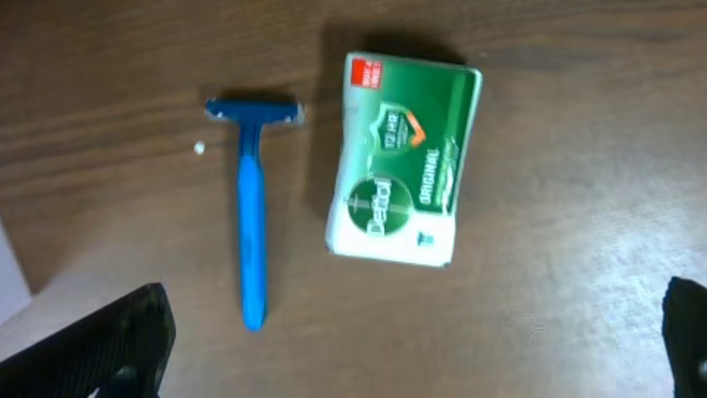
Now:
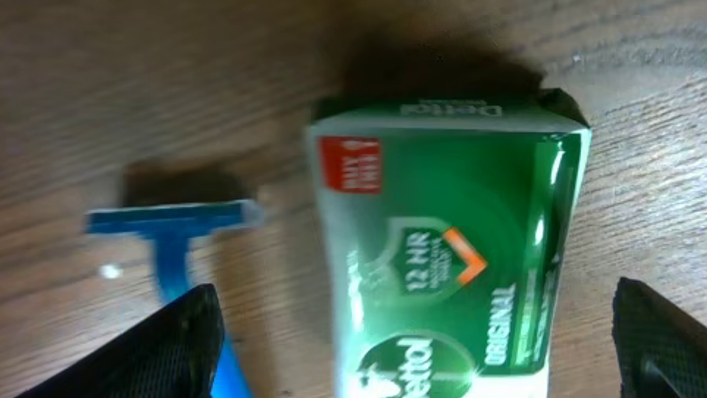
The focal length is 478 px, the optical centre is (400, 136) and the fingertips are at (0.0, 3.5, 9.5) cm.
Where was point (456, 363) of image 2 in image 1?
[403, 199]
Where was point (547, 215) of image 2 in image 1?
[458, 110]
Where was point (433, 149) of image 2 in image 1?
[407, 70]
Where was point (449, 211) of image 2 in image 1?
[410, 103]
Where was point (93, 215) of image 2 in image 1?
[208, 101]
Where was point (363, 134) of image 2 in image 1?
[374, 59]
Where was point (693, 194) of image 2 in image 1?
[548, 141]
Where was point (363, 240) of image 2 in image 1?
[365, 114]
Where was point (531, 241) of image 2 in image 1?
[449, 124]
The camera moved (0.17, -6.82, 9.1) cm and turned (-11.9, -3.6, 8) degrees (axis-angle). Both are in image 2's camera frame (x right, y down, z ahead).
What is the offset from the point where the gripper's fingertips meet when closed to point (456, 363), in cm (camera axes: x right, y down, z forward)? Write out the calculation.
In image 1: (403, 199)
Lens distortion: small
Corrected for the turn = (403, 199) rotated by (11.9, 3.6, -8) degrees = (435, 96)
Shift in y = 96 - 363 = -267 px
Pixels from centre = 96 - 136 = -40 px
Depth = (focal length × move down - pixels from centre × move ahead) / shift = (478 × (-6.82) - (-40) × 9.1) / (-267) = (-3259.96 - (-364)) / (-267) = -2895.96 / (-267) = 10.8 cm
Right of the camera = (x - centre x) × depth / focal length = (456 - 400) × 10.8 / 478 = 1.3 cm
Down from the camera = (y - centre y) × depth / focal length = (363 - 136) × 10.8 / 478 = 5.1 cm
Offset = (right, down, depth) - fingertips = (1.3, 5.1, 10.8) - (0.0, 3.5, 9.5) = (1.3, 1.6, 1.3) cm
If I closed now, would that point be between the fingertips? no
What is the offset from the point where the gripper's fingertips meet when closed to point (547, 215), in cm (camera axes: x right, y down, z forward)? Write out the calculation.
In image 1: (458, 110)
Lens distortion: small
Corrected for the turn = (458, 110) rotated by (11.9, 3.6, -8) degrees = (480, -3)
Shift in y = -3 - 215 = -218 px
Pixels from centre = -3 - 136 = -139 px
Depth = (focal length × move down - pixels from centre × move ahead) / shift = (478 × (-6.82) - (-139) × 9.1) / (-218) = (-3259.96 - (-1264.9)) / (-218) = -1995.06 / (-218) = 9.2 cm
Right of the camera = (x - centre x) × depth / focal length = (547 - 400) × 9.2 / 478 = 2.8 cm
Down from the camera = (y - centre y) × depth / focal length = (215 - 136) × 9.2 / 478 = 1.5 cm
Offset = (right, down, depth) - fingertips = (2.8, 1.5, 9.2) - (0.0, 3.5, 9.5) = (2.8, -2.0, -0.3) cm
If I closed now, would that point be between the fingertips? no
